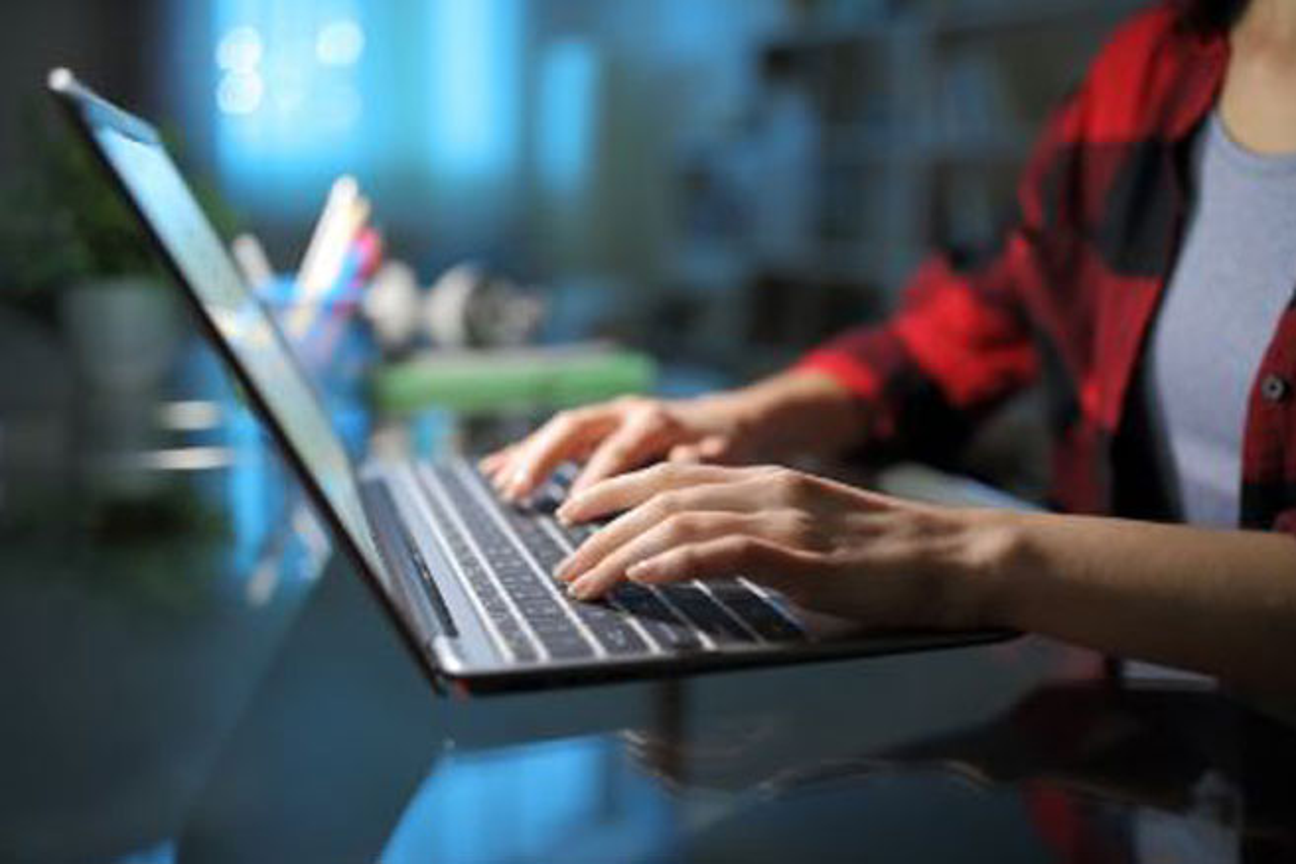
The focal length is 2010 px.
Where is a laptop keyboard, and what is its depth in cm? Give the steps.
Position in the image: (543, 604)
Endpoints: (421, 490), (799, 640)
Size in the image = √((799 − 421)² + (640 − 490)²) = 407 px
Real size ≈ 13.3 cm
Depth = focal length × real size ÷ size in the image = 2010 × 13.3 ÷ 407 = 65.7 cm
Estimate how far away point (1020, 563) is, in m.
0.641
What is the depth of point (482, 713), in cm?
64.9
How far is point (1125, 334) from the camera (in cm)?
85.6
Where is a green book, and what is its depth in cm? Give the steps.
Position in the image: (509, 379)
Endpoints: (369, 387), (655, 371)
Size in the image = √((655 − 369)² + (387 − 371)²) = 286 px
Real size ≈ 17.9 cm
Depth = focal length × real size ÷ size in the image = 2010 × 17.9 ÷ 286 = 125.8 cm
